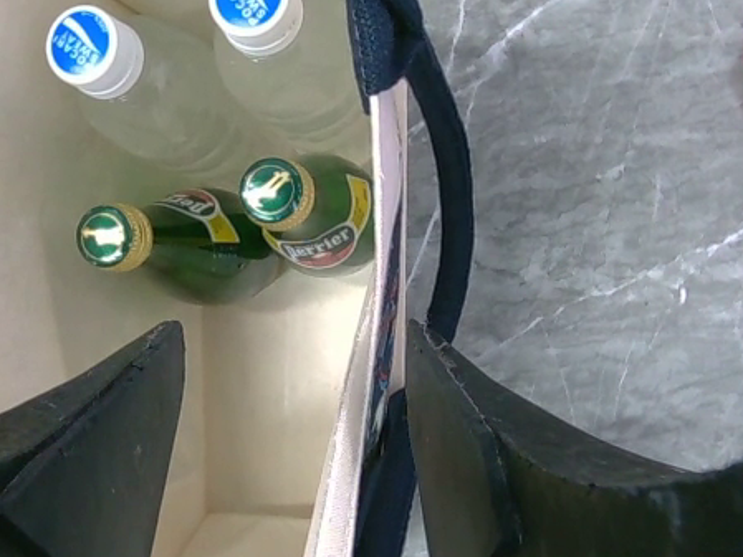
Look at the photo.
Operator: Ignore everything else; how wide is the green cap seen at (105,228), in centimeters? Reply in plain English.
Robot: The green cap seen at (105,228) has a width of 2.3 cm.
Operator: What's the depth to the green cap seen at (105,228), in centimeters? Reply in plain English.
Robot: Seen from the camera, the green cap seen at (105,228) lies at a depth of 25.9 cm.
